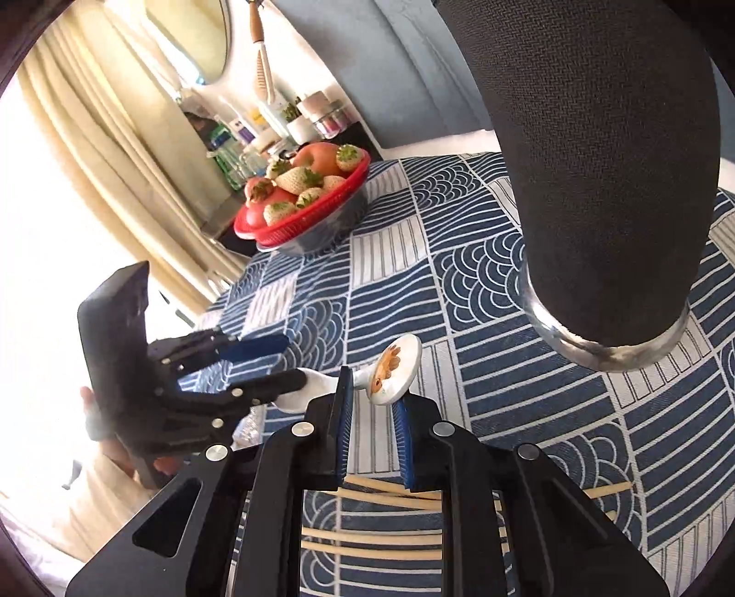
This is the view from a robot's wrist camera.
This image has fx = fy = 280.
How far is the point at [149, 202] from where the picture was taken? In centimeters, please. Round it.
69 cm
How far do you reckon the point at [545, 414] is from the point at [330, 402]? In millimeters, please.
97 mm
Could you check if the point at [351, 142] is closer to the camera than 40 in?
Yes
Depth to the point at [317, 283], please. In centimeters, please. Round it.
27 cm
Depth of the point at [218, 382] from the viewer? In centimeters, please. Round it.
26 cm
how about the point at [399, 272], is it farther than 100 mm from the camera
Yes
